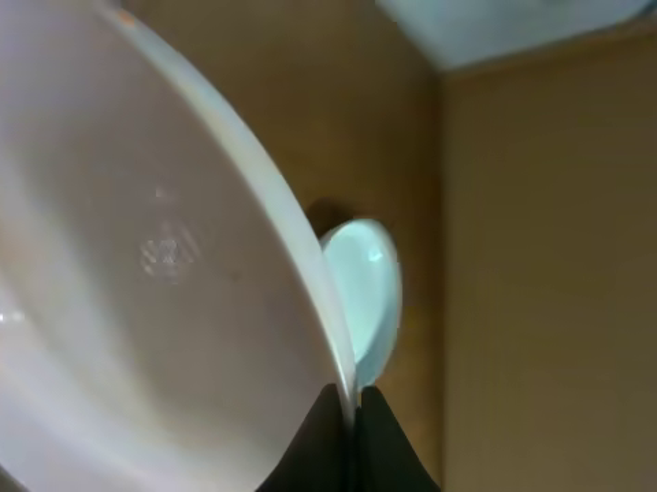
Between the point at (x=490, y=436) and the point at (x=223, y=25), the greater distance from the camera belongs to the point at (x=490, y=436).
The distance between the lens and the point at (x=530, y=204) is 25.1 inches.
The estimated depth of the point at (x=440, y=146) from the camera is 30.3 inches.
